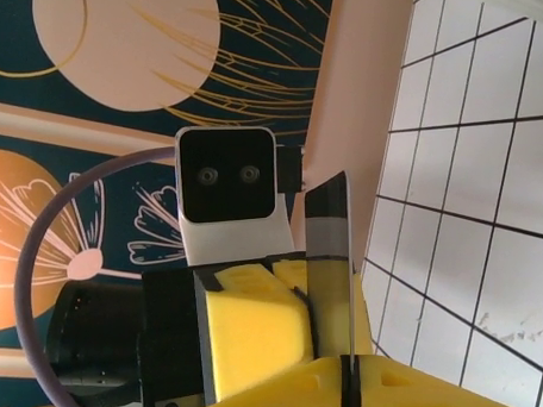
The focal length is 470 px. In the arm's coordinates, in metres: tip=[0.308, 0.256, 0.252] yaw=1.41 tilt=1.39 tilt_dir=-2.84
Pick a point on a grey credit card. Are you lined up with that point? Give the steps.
Grey credit card: at (332, 263)
Where the gripper would land if lowered vertically: right of the picture
Gap right in the picture ~ 0.006 m, after correcting for the viewing angle (in raw pixels, the point is left of the landing spot)
Gap up in the picture ~ 0.022 m
Picture right, in the arm's axes = (cos(yaw), sin(yaw)) = (cos(1.41), sin(1.41)) = (0.160, 0.987)
Picture up, in the arm's axes = (-sin(yaw), cos(yaw)) = (-0.987, 0.160)
Move = gap right * picture right + gap up * picture up = 0.006 * (0.160, 0.987) + 0.022 * (-0.987, 0.160) = (-0.021, 0.009) m
New position = tip + move = (0.308, 0.256) + (-0.021, 0.009) = (0.287, 0.265) m
Distance to move = sqrt((-0.021)**2 + 0.009**2) = 0.023 m
Lined up (within 0.02 m)? 0.023 >= 0.02, so no
